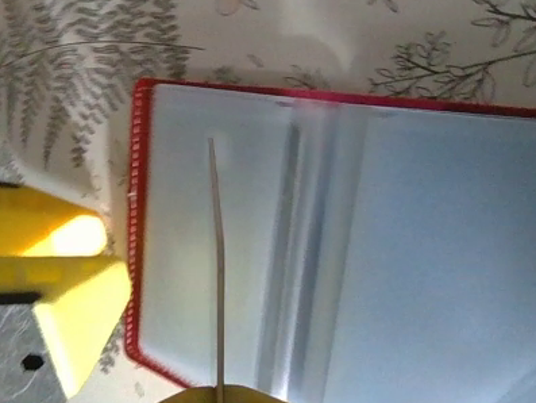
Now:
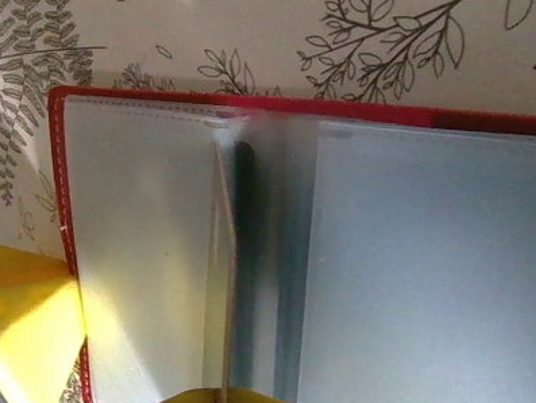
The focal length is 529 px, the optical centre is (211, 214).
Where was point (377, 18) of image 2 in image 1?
[434, 64]
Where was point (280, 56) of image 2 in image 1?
[354, 79]
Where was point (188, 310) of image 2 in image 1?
[245, 265]
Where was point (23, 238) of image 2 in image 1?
[87, 197]
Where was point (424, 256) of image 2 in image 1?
[446, 235]
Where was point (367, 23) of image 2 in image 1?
[426, 66]
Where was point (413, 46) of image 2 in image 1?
[457, 88]
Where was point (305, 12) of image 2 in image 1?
[380, 50]
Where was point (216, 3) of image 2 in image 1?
[308, 31]
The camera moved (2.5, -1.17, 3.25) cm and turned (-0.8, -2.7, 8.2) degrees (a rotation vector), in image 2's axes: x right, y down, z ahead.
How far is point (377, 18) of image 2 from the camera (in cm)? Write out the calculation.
Match in image 1: (434, 64)
Lens distortion: small
With the camera's turn undone = (434, 64) rotated by (0.8, 2.7, -8.2) degrees = (440, 20)
Parallax in x = 440 − 377 = 63 px
Pixels from centre = 440 − 211 = 229 px
Depth = (focal length × move right − pixels from centre × move ahead) ÷ parallax = (529 × 2.5 − 229 × 3.25) ÷ 63 = (1322.5 − 744.25) ÷ 63 = 578.25 ÷ 63 = 9.2 cm
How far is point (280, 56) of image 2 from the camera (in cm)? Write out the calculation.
Match in image 1: (354, 79)
Lens distortion: small
With the camera's turn undone = (354, 79) rotated by (0.8, 2.7, -8.2) degrees = (360, 48)
Parallax in x = 360 − 280 = 80 px
Pixels from centre = 360 − 211 = 149 px
Depth = (focal length × move right − pixels from centre × move ahead) ÷ parallax = (529 × 2.5 − 149 × 3.25) ÷ 80 = (1322.5 − 484.25) ÷ 80 = 838.25 ÷ 80 = 10.5 cm
